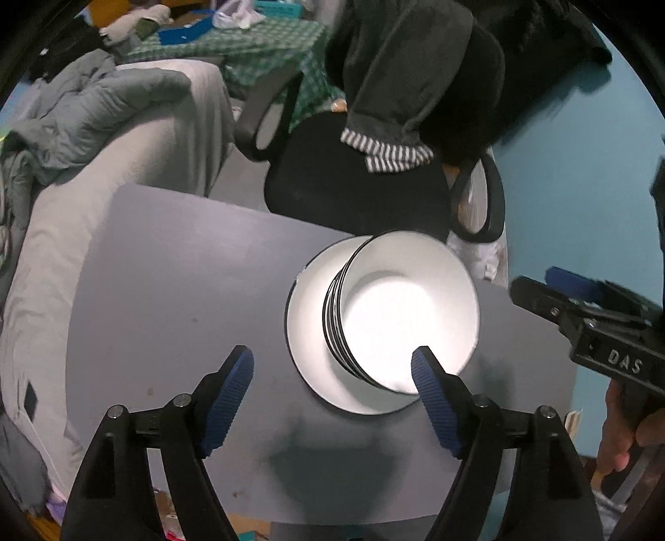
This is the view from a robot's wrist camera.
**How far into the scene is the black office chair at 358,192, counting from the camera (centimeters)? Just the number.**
57.1

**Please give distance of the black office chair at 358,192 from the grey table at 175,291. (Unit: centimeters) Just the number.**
46.2

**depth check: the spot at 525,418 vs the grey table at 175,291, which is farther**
grey table at 175,291

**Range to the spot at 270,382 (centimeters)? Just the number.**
24.4

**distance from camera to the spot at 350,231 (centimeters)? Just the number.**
54.9

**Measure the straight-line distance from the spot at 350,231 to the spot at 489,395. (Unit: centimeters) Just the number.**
42.2

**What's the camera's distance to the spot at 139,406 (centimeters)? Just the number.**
20.0

